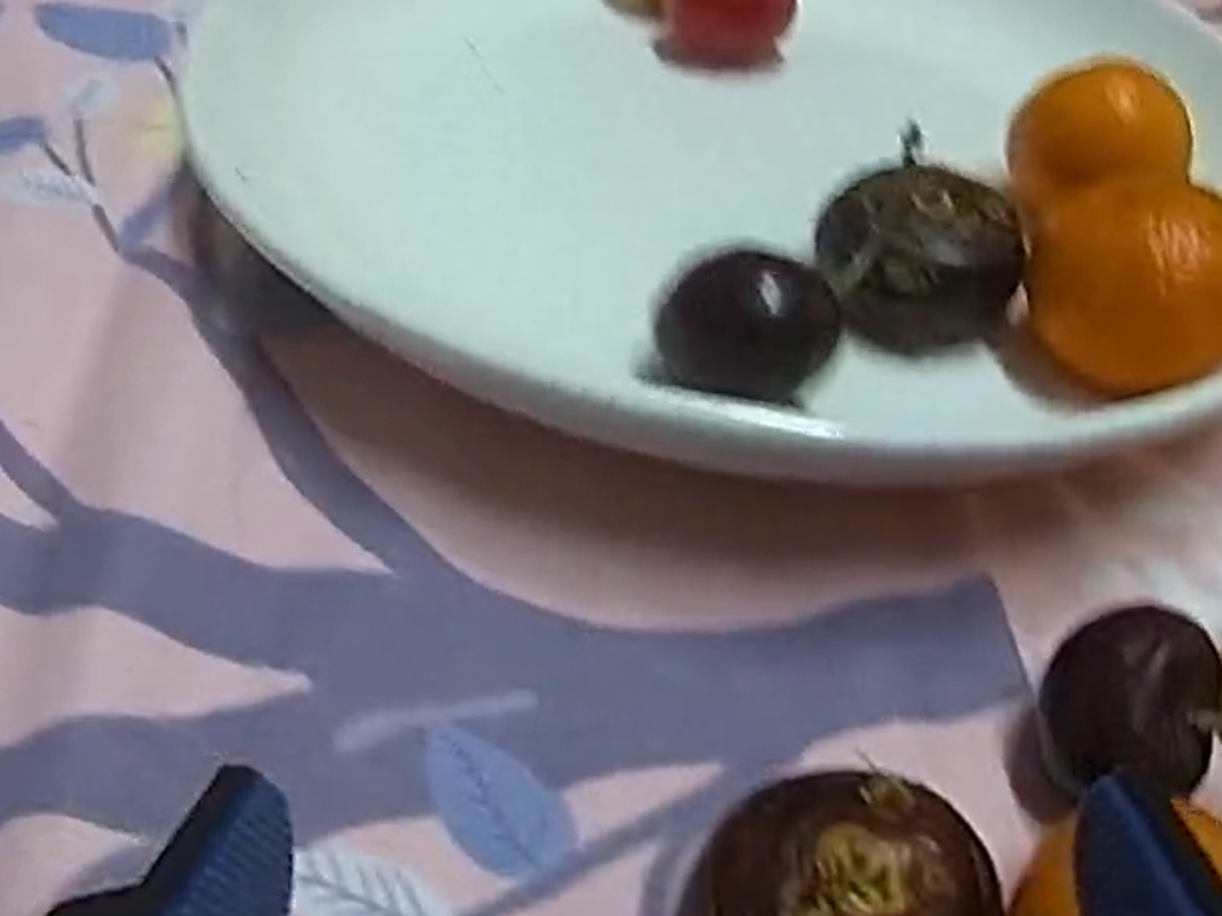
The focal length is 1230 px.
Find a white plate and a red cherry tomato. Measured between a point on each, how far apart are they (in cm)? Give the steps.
White plate: pixel (430, 112), depth ≈ 27.1 cm
Red cherry tomato: pixel (728, 4), depth ≈ 28.5 cm
Gap in the image plane ≈ 7.6 cm
Depth gap = 28.5 - 27.1 = 1.4 cm
Straight-line distance = sqrt(gap in the image plane^2 + depth gap^2) = sqrt(7.6^2 + 1.4^2) = 7.7 cm
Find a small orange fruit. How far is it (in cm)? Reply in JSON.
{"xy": [1147, 273], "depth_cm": 19.8}
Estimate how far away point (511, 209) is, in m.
0.25
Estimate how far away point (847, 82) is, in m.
0.30
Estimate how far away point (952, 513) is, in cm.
20.7
